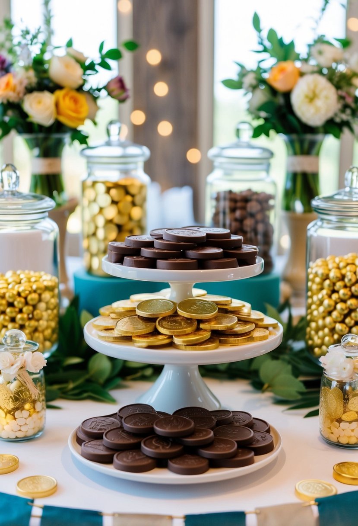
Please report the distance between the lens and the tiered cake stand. From the lens, the tiered cake stand is about 3.7 ft away.
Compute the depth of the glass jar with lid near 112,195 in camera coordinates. The glass jar with lid near 112,195 lies at roughly 5.0 ft from the camera.
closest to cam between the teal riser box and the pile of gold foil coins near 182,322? Of the teal riser box and the pile of gold foil coins near 182,322, nearest the camera position is the pile of gold foil coins.
